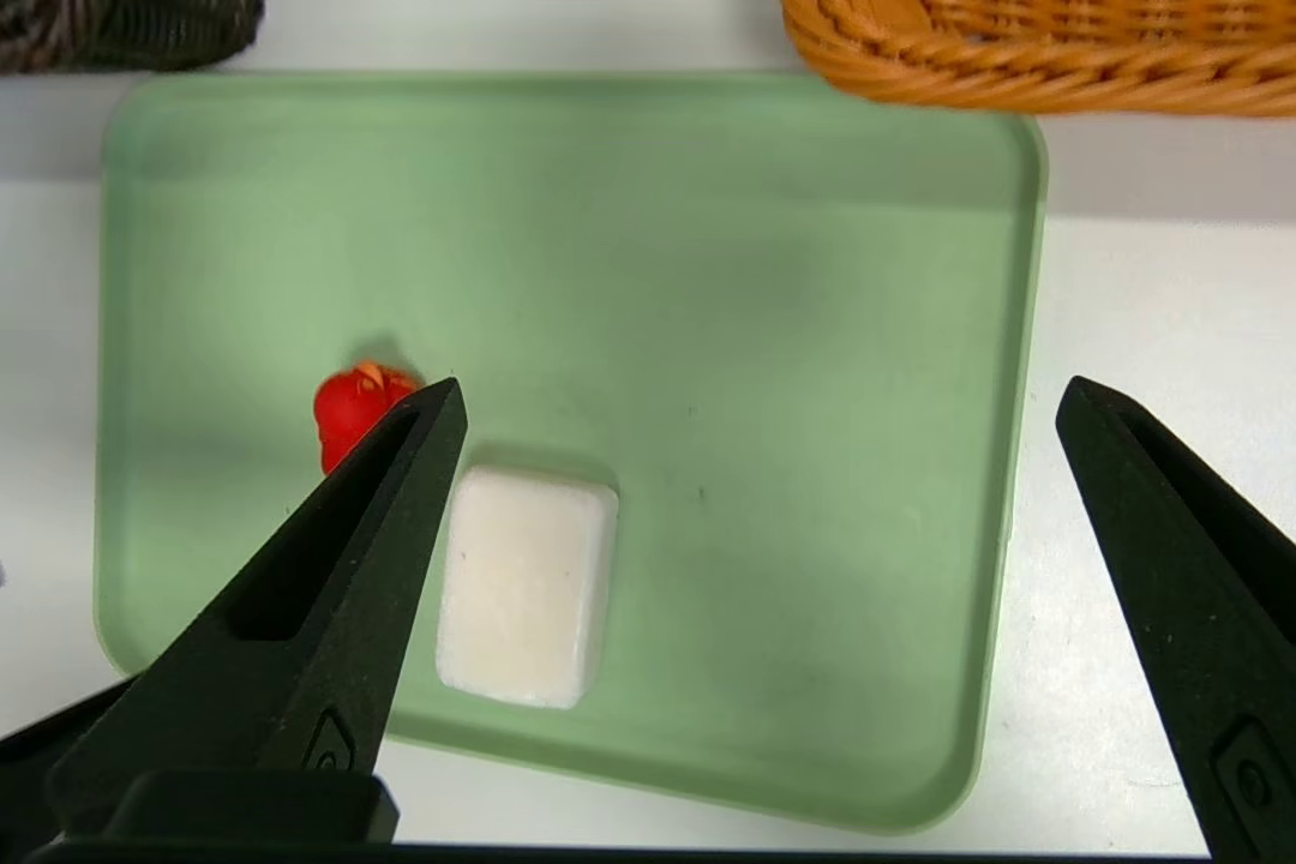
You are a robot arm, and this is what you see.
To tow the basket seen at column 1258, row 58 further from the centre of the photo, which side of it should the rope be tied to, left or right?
right
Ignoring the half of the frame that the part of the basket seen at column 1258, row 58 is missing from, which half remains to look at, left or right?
right
